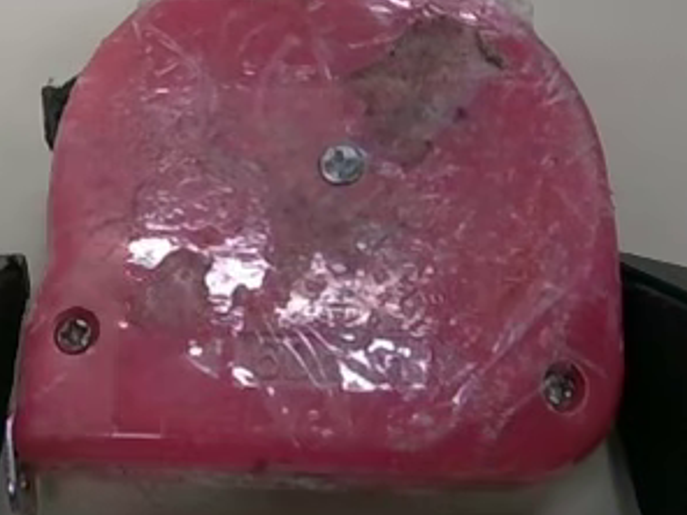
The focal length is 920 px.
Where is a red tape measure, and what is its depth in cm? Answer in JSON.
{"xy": [326, 256], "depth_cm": 8.5}
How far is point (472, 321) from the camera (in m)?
0.082
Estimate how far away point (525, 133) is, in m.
0.090
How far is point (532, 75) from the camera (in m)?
0.093
